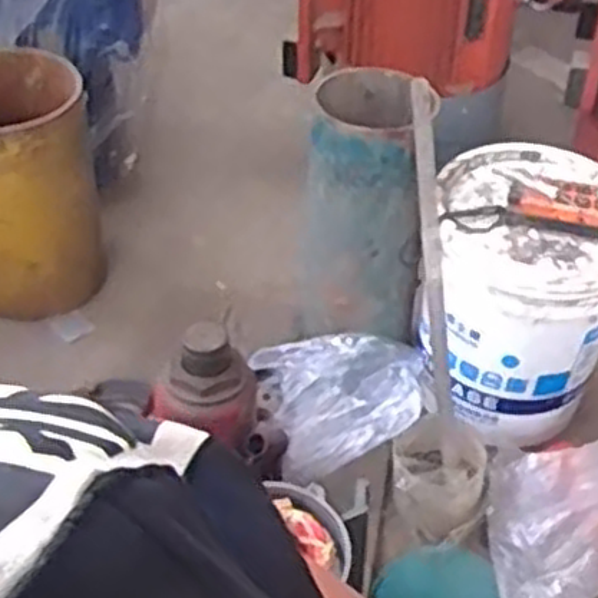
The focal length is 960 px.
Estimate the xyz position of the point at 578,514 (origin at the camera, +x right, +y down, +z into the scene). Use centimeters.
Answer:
(33.4, 25.7, 113.0)

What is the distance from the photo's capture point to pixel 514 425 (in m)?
1.255

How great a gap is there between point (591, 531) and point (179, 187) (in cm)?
97.8

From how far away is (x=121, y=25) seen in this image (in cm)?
149.3

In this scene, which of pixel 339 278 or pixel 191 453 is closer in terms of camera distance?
pixel 191 453

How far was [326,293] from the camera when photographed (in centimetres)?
132.9

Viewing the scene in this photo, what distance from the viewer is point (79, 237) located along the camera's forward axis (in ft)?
4.646

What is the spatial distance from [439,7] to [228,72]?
1.765 ft

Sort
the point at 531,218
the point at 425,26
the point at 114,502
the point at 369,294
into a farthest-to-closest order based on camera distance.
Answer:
the point at 425,26, the point at 369,294, the point at 531,218, the point at 114,502

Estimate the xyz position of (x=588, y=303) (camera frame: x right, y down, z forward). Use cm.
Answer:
(33.7, 0.5, 109.5)

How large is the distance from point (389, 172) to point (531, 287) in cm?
21.5

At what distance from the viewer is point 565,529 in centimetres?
112.9

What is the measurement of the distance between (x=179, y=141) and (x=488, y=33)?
1.898 feet

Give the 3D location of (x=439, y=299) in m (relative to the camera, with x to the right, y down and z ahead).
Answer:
(0.172, 0.000, 1.162)

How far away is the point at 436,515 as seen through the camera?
1.152 m

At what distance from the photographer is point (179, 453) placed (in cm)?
35.6

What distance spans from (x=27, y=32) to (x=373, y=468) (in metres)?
0.796

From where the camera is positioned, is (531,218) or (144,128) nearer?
(531,218)

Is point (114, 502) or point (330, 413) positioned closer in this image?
point (114, 502)

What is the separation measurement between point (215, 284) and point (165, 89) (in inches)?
16.94

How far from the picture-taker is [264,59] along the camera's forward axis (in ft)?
6.558

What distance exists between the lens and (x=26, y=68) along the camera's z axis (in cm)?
141.5

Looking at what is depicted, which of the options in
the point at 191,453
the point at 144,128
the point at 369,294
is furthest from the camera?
the point at 144,128
